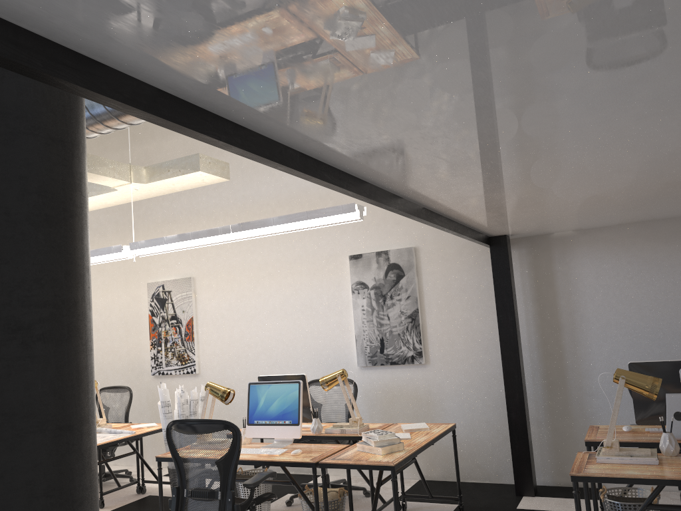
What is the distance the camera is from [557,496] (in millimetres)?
5033

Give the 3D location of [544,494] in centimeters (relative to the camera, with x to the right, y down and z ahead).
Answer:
(177, 199, 510)

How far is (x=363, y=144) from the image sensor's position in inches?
90.4

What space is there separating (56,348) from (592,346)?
4558 mm

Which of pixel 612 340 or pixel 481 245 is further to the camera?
pixel 481 245

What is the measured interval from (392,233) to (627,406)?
2700 mm

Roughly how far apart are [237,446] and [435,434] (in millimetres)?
1583

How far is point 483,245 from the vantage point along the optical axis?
5.74 m

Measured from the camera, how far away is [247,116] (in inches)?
74.7

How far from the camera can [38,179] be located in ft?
6.96

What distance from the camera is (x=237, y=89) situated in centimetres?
168

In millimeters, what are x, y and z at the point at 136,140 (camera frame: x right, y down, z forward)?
(-2741, -1669, 7904)

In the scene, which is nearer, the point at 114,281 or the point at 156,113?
the point at 156,113

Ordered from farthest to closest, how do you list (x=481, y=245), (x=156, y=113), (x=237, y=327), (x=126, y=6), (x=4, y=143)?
(x=237, y=327) > (x=481, y=245) > (x=4, y=143) > (x=156, y=113) > (x=126, y=6)

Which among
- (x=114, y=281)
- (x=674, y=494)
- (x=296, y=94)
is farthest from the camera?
(x=114, y=281)

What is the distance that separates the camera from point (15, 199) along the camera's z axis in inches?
81.4

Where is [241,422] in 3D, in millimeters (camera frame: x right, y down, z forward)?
(-1153, 1847, 6887)

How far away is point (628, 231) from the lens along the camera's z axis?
518 cm

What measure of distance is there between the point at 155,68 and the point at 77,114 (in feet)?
3.21

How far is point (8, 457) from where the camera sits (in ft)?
6.43

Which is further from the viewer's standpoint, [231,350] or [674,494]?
[231,350]

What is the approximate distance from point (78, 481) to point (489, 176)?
2270 millimetres

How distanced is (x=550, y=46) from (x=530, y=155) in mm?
1127
